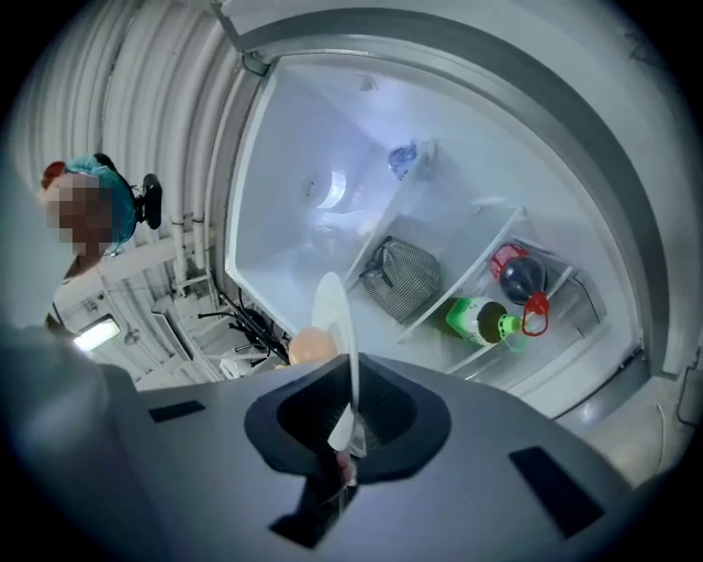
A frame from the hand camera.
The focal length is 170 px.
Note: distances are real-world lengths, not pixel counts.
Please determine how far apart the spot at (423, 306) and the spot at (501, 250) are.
0.246 metres
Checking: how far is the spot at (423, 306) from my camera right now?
0.425 metres
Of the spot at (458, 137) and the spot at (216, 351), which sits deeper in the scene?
The spot at (216, 351)
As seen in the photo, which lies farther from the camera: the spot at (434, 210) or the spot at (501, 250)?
The spot at (434, 210)
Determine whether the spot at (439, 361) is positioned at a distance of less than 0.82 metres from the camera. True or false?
True
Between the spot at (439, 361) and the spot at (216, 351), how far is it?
1.510 metres
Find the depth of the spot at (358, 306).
0.470 metres
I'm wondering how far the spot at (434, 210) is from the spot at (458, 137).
0.368 metres
